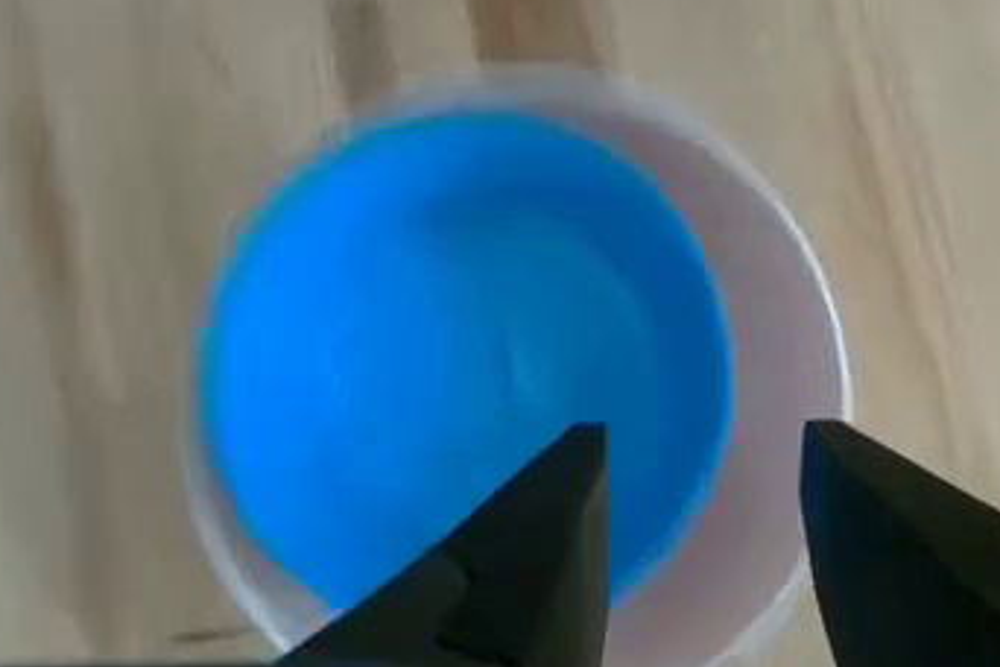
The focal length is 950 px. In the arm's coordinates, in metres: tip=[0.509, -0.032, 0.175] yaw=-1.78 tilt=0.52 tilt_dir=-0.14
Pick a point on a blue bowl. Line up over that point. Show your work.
Blue bowl: pixel (454, 337)
Where the gripper would land: (692, 455)
Offset right in the picture ≈ -0.062 m
Offset up in the picture ≈ 0.030 m
Picture right, in the arm's axes = (cos(yaw), sin(yaw)) = (cos(-1.78), sin(-1.78)) = (-0.208, -0.978)
Picture up, in the arm's axes = (-sin(yaw), cos(yaw)) = (0.978, -0.208)
Move = offset right × picture right + offset up × picture up = -0.062 × (-0.208, -0.978) + 0.030 × (0.978, -0.208) = (0.042, 0.054) m
Goal = tip + move = (0.509, -0.032) + (0.042, 0.054) = (0.551, 0.022) m
Distance to move = √(0.042² + 0.054²) = 0.068 m
Lined up before the move (within 0.02 m)? 0.068 ≥ 0.02, so no
